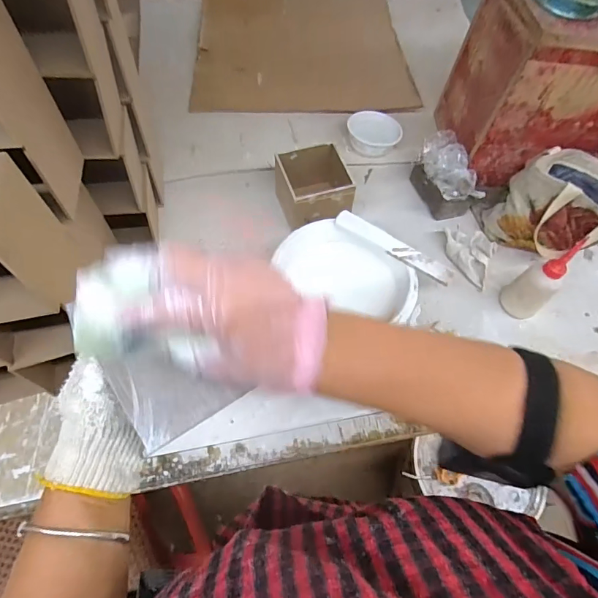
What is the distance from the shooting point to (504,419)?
243 millimetres

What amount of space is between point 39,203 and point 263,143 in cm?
53.7

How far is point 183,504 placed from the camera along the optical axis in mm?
972

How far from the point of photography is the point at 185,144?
850mm

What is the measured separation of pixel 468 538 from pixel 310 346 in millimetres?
126

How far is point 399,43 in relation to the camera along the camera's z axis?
43.28 inches

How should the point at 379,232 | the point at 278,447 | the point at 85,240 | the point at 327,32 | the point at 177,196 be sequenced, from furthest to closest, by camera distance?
1. the point at 327,32
2. the point at 177,196
3. the point at 379,232
4. the point at 278,447
5. the point at 85,240

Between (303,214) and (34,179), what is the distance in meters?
0.419

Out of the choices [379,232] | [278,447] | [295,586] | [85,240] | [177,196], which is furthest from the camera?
[177,196]

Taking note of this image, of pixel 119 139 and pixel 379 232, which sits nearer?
pixel 119 139

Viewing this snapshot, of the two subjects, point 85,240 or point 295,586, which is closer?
point 295,586

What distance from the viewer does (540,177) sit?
2.160ft

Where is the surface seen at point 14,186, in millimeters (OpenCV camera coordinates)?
(-260, -103, 375)

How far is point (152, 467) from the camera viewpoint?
558 millimetres

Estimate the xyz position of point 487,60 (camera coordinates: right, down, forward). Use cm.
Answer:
(33.6, -42.6, 73.1)

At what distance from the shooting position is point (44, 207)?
42.8cm

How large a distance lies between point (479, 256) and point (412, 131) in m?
0.383

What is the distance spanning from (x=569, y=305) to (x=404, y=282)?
12.33 inches

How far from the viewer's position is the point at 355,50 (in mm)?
1081

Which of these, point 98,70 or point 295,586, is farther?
point 98,70

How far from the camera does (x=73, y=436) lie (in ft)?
0.871

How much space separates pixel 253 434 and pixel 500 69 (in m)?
0.709

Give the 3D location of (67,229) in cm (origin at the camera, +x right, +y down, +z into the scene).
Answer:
(-26.4, -7.9, 46.8)
